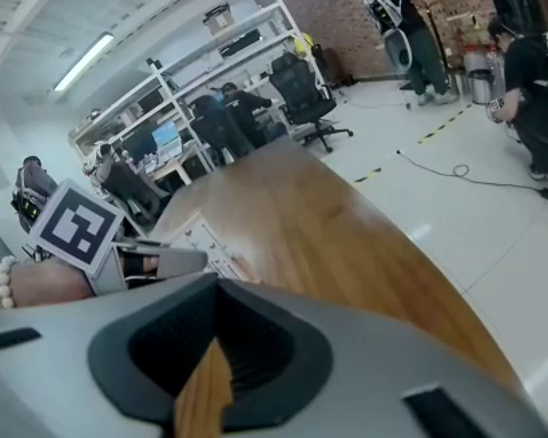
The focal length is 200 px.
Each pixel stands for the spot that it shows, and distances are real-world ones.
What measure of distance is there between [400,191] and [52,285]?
1.691m

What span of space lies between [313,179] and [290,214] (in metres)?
0.121

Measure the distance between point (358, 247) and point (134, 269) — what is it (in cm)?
29.5

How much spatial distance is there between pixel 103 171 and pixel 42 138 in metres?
2.043

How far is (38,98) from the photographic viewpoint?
1.410 metres

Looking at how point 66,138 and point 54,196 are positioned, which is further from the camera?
point 66,138

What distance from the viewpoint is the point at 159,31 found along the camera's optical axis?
1.920 metres

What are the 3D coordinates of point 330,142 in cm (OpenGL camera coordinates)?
(74.0, 92.1, -244.2)

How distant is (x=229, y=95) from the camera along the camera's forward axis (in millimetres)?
1663

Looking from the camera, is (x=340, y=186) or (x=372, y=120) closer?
(x=340, y=186)

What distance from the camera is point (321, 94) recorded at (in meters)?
2.307

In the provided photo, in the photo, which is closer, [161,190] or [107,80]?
[161,190]

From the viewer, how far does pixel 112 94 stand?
8.692 ft

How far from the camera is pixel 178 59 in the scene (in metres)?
1.917

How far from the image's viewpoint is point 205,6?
1901 mm

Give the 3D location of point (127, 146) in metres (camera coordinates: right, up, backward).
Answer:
(-1.878, 0.892, -2.033)

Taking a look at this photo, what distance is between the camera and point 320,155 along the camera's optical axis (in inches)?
90.26

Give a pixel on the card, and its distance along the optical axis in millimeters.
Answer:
(207, 245), 281 millimeters
